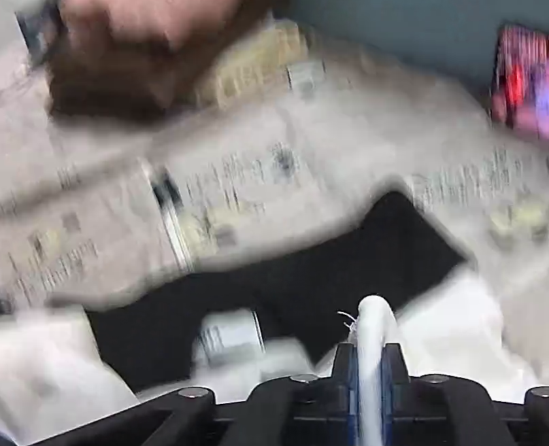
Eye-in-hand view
The spot at pixel 27,209 and the spot at pixel 21,373: which is further from the camera?
spot at pixel 27,209
What's nearer the camera in this picture, the spot at pixel 135,157 or the spot at pixel 213,234?
spot at pixel 213,234
I want to know how far the spot at pixel 422,119 is from the spot at pixel 213,234. In cm, please. Number only.
17.3
What's the z-distance of the spot at pixel 192,338 from the camera (cm)? Number only.
24.8
Which object, the spot at pixel 422,119 or the spot at pixel 547,410, has more distance to the camera?
spot at pixel 422,119
Work out how far the spot at pixel 135,157 is from the spot at pixel 27,209. In cm, please. Number only.
10.9
In three-dimensional space, how far apart are the spot at pixel 192,338 and the spot at pixel 547,410 (cm)? Number only.
19.7
